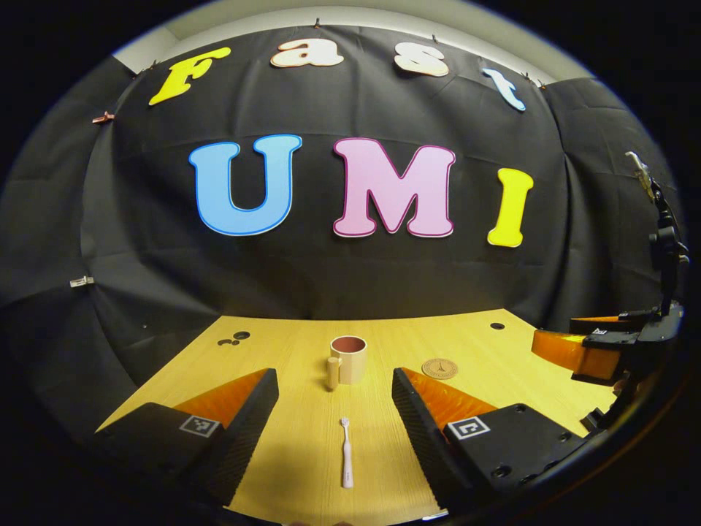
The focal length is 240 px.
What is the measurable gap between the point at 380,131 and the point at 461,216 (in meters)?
0.361

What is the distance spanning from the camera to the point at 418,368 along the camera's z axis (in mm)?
476

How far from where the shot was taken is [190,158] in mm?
501

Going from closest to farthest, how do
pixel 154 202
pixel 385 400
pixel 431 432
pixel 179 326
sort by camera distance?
pixel 431 432, pixel 385 400, pixel 154 202, pixel 179 326

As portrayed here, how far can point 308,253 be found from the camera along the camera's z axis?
2.079ft

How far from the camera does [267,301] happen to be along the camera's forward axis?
675mm

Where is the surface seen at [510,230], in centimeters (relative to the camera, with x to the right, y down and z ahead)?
(54.2, -12.8, 65.4)

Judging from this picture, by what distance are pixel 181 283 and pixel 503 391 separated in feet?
3.062

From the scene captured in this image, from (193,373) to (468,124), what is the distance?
41.87 inches

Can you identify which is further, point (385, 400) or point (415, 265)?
point (415, 265)

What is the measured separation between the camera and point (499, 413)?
2.67 inches

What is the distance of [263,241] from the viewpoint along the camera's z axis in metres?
0.610

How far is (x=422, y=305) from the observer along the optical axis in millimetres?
731

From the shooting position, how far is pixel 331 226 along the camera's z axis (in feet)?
2.018

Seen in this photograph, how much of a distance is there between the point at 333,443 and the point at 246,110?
35.09 inches

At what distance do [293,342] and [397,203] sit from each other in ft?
1.663

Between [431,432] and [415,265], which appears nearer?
[431,432]

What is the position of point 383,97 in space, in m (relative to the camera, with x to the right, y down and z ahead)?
(0.105, -0.541, 0.510)

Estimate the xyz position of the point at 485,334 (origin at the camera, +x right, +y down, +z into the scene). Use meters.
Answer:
(0.428, 0.247, 0.614)

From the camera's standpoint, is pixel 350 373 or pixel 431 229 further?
pixel 431 229

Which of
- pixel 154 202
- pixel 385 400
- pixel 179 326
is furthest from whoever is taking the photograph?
pixel 179 326

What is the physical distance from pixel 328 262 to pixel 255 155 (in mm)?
399

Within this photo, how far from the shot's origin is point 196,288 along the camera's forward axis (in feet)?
2.039
